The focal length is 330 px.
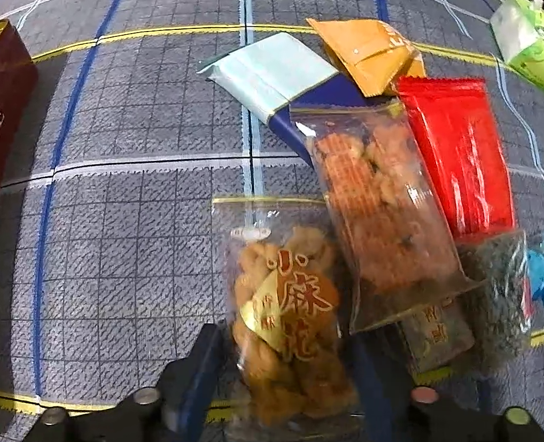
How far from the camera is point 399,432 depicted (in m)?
0.058

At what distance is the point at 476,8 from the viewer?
0.895 feet

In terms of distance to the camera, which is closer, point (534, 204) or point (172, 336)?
point (172, 336)

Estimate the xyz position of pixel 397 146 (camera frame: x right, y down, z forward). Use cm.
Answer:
(5.0, -3.1, 12.4)

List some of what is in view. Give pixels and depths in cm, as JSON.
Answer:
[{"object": "orange cracker bag", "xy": [381, 211], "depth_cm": 11.3}, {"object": "orange packet", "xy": [368, 47], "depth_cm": 15.5}, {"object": "red packet", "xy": [458, 152], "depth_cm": 13.3}, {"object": "pale blue packet", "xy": [269, 72], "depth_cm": 15.7}]

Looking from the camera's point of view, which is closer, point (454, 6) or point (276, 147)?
point (276, 147)

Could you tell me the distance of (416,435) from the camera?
0.184 feet

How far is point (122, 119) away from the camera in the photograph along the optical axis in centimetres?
15.6

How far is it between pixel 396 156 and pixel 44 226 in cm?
16.1

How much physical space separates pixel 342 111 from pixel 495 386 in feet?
0.514

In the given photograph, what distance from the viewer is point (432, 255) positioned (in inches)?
4.05

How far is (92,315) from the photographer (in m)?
0.120

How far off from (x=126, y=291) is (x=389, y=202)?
0.360 ft

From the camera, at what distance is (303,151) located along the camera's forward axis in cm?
15.0

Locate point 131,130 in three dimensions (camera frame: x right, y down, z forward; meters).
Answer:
(-0.072, -0.048, 0.154)

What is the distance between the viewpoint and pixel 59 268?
0.125 metres

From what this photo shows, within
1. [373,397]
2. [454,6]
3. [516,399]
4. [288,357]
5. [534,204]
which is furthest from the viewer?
[454,6]
